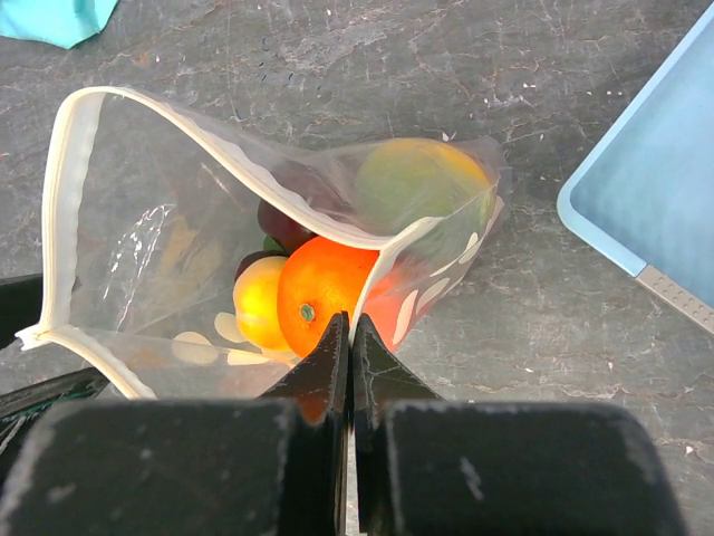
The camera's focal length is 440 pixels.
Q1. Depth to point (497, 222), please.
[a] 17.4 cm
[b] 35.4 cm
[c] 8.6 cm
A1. [b] 35.4 cm

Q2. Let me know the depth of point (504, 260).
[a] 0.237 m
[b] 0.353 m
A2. [b] 0.353 m

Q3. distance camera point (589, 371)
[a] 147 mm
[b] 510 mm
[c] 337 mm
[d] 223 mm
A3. [c] 337 mm

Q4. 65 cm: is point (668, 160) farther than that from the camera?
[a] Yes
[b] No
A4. [b] No

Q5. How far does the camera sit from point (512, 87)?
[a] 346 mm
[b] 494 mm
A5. [a] 346 mm

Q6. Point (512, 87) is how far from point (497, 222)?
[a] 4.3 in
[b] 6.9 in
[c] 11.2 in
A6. [a] 4.3 in

